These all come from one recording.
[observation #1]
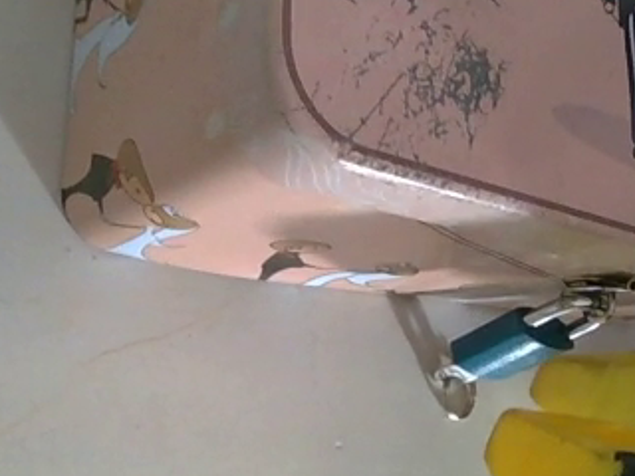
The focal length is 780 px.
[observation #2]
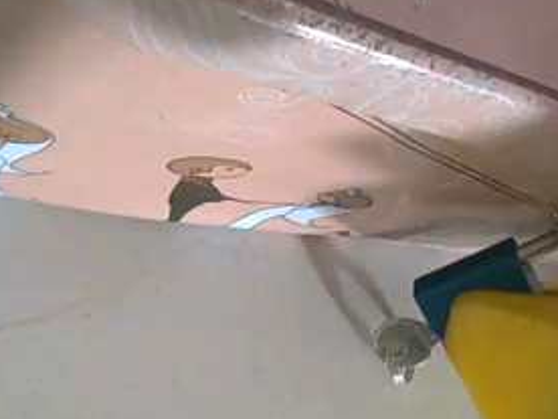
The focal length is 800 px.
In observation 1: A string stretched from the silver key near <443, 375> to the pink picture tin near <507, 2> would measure 12.2cm.
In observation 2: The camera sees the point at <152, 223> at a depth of 16.2cm.
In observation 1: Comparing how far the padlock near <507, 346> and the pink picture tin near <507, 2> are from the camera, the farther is the padlock.
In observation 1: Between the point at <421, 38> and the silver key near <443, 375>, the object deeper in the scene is the silver key near <443, 375>.
